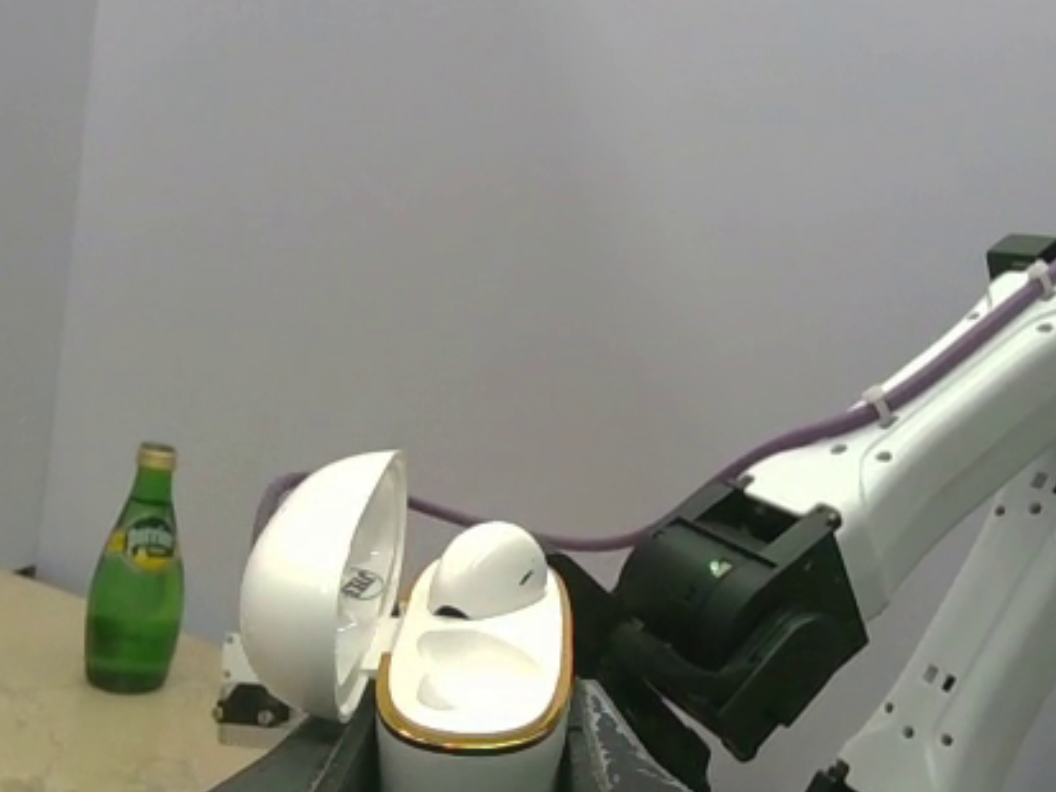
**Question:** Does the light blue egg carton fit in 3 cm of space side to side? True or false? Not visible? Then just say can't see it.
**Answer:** can't see it

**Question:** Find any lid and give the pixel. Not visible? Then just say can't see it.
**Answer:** (323, 591)

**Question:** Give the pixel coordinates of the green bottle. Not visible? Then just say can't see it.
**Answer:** (136, 573)

